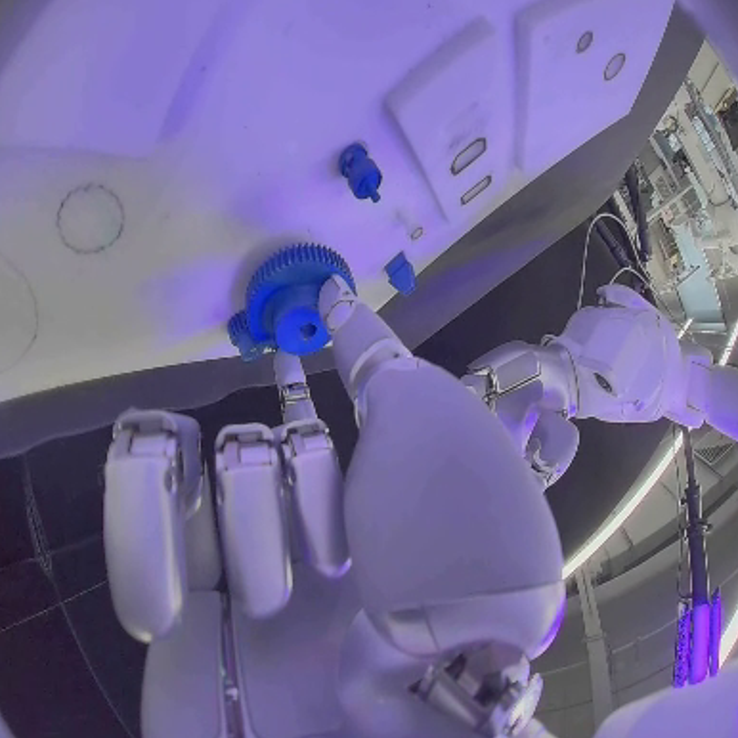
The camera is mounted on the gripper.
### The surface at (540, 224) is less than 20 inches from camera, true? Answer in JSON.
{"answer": true}

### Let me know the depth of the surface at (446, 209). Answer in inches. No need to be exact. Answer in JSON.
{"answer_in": 6}

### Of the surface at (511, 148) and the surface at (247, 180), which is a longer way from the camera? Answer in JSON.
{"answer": "surface at (511, 148)"}

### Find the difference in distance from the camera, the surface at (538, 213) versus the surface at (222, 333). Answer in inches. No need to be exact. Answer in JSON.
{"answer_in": 5}

